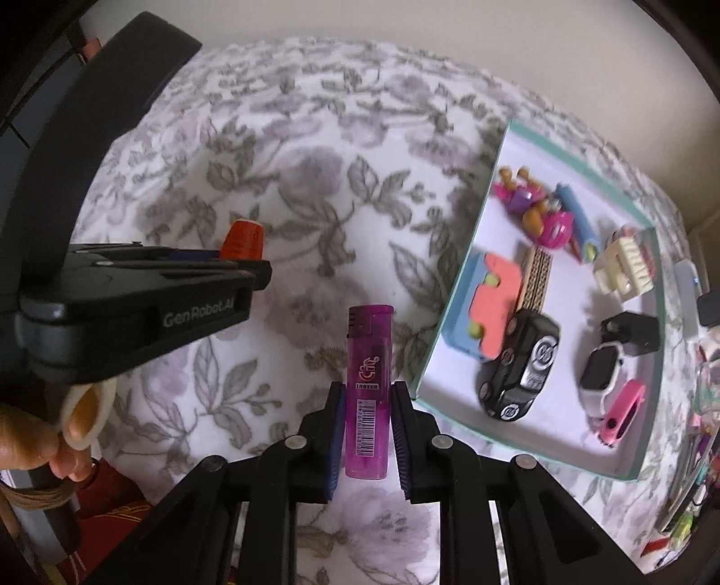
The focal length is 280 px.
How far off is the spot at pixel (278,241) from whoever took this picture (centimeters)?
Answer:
19.4 cm.
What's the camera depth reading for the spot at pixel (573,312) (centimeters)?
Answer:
17.8 cm.
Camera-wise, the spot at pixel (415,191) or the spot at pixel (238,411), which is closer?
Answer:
The spot at pixel (238,411).
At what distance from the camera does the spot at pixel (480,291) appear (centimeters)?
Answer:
16.4 cm.
